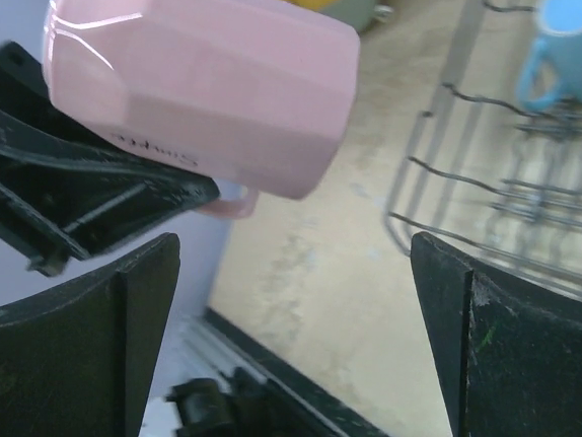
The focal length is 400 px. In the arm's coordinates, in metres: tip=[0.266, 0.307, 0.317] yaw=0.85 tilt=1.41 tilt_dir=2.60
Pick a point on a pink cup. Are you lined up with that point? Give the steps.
Pink cup: at (205, 77)
Spot straight below the gripper: (556, 319)
Offset right in the image ≈ 0.003 m
Offset up in the image ≈ 0.050 m
Image right, in the arm's axes = (cos(yaw), sin(yaw)) = (cos(0.85), sin(0.85)) = (0.660, 0.751)
Image up, in the arm's axes = (-sin(yaw), cos(yaw)) = (-0.751, 0.660)
Move = offset right × image right + offset up × image up = 0.003 × (0.660, 0.751) + 0.050 × (-0.751, 0.660) = (-0.036, 0.035) m
Goal = tip + move = (0.266, 0.307) + (-0.036, 0.035) = (0.230, 0.342) m
Length of the move = √((-0.036)² + 0.035²) = 0.050 m
Lined up (within 0.02 m)? 0.050 ≥ 0.02, so no
